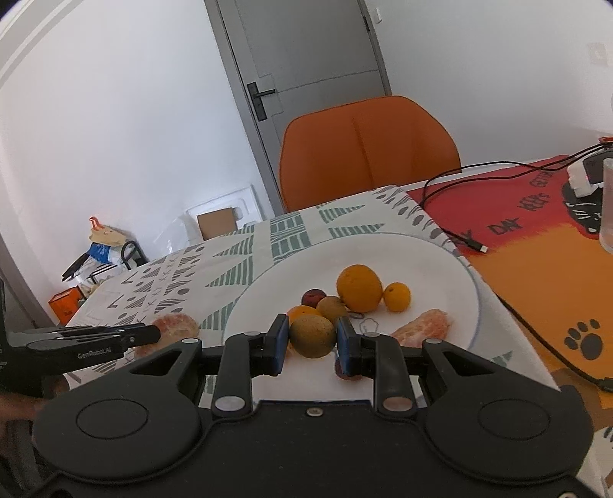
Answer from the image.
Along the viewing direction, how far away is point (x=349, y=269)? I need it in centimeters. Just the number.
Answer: 24.3
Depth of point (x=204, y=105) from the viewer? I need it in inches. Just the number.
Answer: 55.3
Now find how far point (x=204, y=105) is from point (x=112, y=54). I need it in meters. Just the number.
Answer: 0.806
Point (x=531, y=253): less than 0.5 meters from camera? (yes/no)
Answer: yes
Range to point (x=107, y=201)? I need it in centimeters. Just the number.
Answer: 156.3
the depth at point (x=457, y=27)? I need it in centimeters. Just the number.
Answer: 64.7
